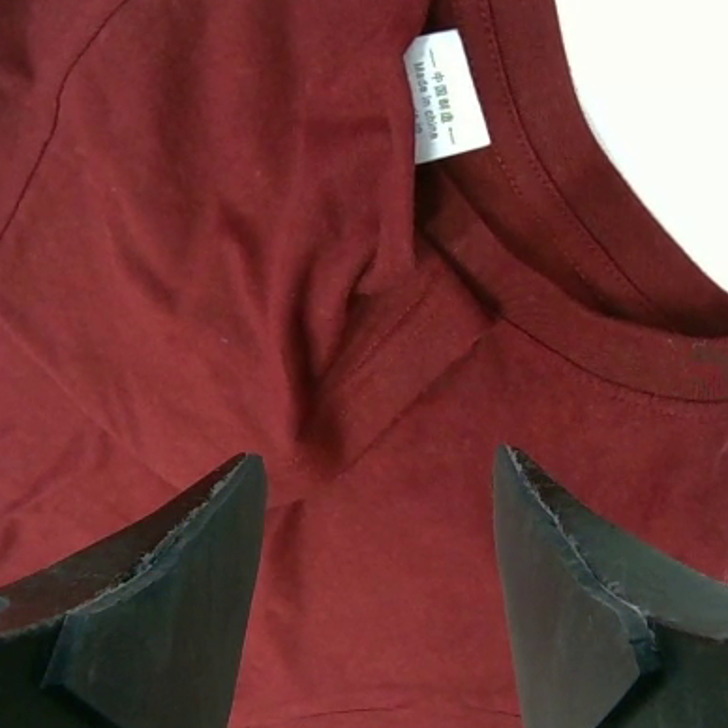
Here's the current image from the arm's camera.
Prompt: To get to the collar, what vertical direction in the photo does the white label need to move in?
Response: Down.

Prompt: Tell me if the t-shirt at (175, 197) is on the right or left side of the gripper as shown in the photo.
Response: Left.

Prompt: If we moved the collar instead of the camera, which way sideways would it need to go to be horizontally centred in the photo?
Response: Left.

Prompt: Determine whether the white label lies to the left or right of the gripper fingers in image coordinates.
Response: Right.

